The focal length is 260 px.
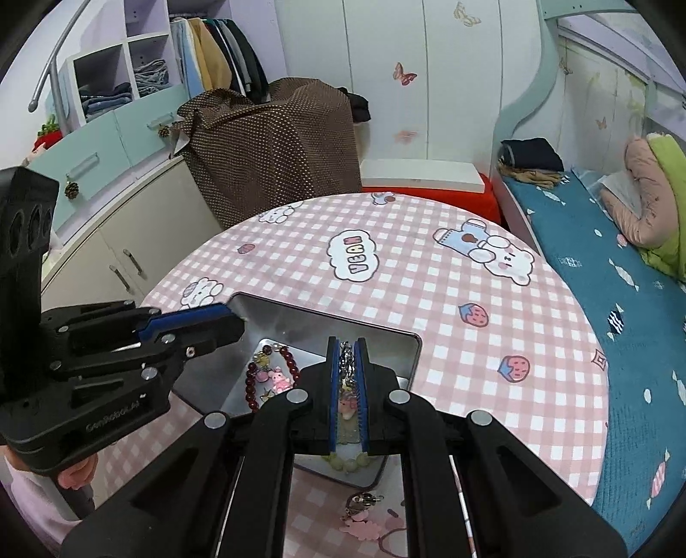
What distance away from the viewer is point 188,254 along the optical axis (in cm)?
87.9

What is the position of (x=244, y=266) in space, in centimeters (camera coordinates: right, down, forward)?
(-12.8, -1.6, 33.0)

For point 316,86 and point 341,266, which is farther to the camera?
point 316,86

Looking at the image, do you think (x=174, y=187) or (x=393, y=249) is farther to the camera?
(x=174, y=187)

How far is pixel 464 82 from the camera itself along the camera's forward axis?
951mm

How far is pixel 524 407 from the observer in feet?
0.515

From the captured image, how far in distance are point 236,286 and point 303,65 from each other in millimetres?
1361

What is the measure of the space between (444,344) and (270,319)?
14.8cm

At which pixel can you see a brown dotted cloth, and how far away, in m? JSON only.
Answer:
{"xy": [274, 142], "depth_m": 0.681}

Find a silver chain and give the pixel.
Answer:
(346, 365)

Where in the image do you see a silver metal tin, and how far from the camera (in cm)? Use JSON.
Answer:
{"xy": [299, 318], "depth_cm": 18.4}

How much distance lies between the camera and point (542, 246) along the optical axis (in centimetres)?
70.4

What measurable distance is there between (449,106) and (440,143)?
0.727ft

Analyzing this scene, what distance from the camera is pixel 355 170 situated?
3.556 ft

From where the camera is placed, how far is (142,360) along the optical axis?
0.269 ft

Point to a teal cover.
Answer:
(600, 258)

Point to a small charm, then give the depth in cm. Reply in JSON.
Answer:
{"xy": [362, 504], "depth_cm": 13.0}

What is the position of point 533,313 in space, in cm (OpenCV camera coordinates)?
(19.3, 3.5, 21.7)

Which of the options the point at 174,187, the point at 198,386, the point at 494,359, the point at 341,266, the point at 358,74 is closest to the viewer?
the point at 198,386

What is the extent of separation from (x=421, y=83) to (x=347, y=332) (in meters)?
1.381

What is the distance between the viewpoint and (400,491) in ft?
0.441

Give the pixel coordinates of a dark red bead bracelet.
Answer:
[250, 382]

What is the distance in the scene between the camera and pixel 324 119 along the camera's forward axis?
795mm
